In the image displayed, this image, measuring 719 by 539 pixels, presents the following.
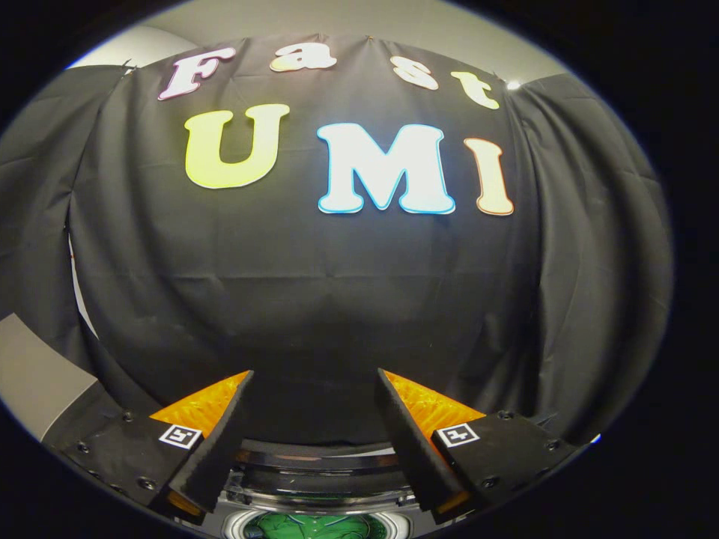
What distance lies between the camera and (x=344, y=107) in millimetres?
586

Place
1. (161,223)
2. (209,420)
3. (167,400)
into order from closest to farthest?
(209,420) < (161,223) < (167,400)

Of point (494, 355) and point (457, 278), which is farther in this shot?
point (494, 355)

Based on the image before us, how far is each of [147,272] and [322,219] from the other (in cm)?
57.9

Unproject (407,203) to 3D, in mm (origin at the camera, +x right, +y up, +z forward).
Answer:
(136, 205, 638)

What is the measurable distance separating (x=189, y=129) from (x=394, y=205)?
699mm

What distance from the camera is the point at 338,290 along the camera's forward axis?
0.651 meters

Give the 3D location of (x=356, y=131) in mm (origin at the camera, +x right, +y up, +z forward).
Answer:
(11, 451, 596)

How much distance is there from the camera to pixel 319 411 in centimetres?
72.4

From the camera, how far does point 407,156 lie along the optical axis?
24.18 inches

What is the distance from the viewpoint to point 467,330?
2.506ft

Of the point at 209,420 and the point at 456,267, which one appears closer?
the point at 209,420

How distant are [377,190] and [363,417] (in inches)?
34.65

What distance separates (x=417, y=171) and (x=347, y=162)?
194 mm

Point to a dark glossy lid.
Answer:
[314,459]

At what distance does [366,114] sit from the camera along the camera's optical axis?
0.593 m

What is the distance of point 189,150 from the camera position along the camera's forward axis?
52.8 cm

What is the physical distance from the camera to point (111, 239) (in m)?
0.469
